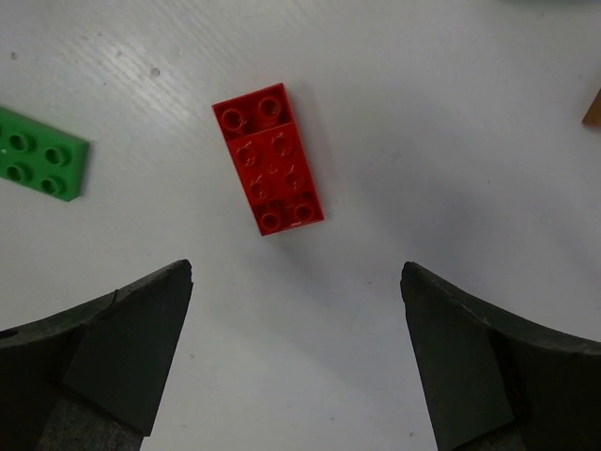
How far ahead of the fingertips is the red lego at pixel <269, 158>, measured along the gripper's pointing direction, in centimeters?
4.4 cm
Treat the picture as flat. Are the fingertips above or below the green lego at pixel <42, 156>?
below
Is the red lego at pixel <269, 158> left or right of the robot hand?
left
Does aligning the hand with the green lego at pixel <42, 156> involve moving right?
no
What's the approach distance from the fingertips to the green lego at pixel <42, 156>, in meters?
0.051 m
